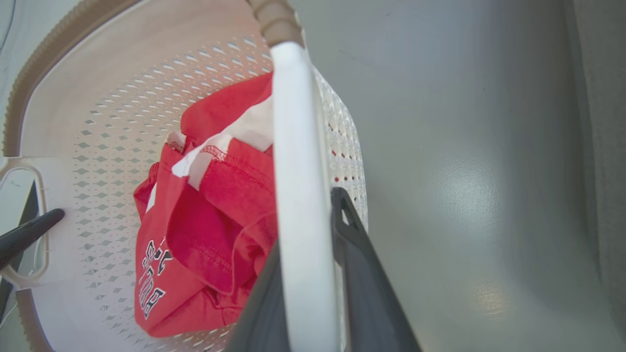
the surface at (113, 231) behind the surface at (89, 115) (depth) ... 4 centimetres
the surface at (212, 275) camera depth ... 15 centimetres
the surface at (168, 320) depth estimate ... 16 centimetres
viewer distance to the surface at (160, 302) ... 16 centimetres
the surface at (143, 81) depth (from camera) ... 19 centimetres
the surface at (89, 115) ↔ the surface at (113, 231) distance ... 11 centimetres
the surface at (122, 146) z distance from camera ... 23 centimetres
